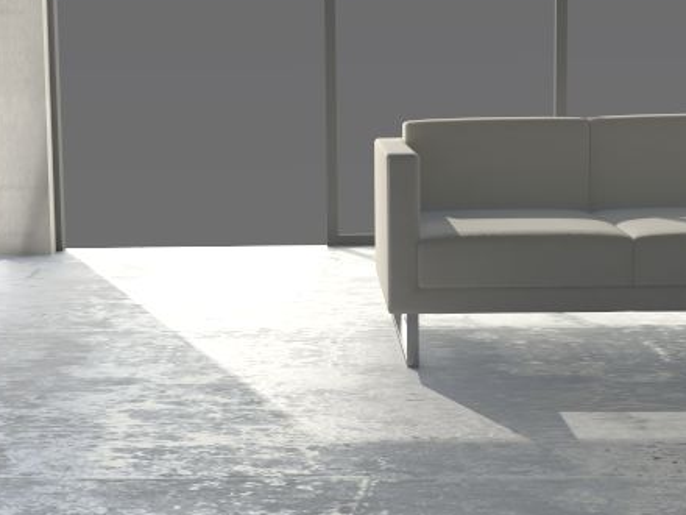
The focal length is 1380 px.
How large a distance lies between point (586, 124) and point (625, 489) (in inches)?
71.4

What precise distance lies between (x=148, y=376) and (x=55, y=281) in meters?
1.78

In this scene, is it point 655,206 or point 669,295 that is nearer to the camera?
point 669,295

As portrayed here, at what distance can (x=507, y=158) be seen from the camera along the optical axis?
4.37 m

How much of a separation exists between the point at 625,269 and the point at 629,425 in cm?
66

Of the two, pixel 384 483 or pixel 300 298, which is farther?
pixel 300 298

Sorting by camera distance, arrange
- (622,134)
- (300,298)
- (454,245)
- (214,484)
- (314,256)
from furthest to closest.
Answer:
(314,256) > (300,298) > (622,134) > (454,245) > (214,484)

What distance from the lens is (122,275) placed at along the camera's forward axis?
18.2 feet

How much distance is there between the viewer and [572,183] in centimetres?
439

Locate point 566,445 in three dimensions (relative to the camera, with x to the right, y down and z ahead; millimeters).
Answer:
(485, 411, 3102)

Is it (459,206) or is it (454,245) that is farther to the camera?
(459,206)

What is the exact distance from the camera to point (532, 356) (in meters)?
4.01

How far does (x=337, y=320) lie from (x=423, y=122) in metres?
0.71

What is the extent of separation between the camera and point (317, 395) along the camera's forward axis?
3.55m

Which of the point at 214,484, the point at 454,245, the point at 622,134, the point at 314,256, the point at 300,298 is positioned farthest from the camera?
the point at 314,256

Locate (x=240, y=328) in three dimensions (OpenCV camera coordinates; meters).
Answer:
(-0.33, 0.23, 4.44)

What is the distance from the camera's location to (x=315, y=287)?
522cm

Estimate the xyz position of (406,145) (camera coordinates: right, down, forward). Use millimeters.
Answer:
(185, -333, 4151)

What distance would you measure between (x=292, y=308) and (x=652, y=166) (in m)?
1.29

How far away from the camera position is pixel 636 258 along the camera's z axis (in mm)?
3818

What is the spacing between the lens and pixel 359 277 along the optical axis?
5476 mm

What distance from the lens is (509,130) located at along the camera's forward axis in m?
4.36

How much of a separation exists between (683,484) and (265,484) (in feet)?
2.71
